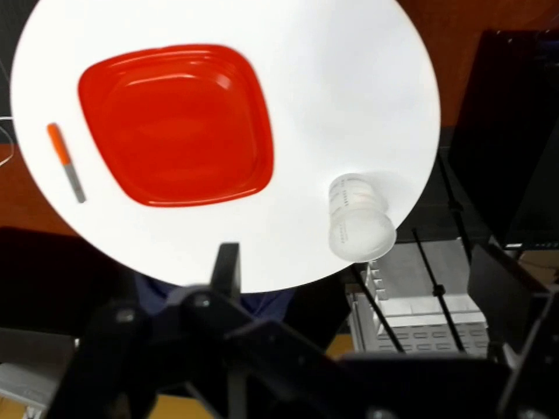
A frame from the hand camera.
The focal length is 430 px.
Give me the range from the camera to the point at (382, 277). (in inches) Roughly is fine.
61 inches
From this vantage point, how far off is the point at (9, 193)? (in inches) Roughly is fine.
62 inches
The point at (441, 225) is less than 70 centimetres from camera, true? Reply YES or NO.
NO
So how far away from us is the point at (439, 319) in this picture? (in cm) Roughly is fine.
149 centimetres
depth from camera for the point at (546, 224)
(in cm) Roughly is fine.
117 centimetres
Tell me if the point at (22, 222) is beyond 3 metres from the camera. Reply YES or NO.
NO
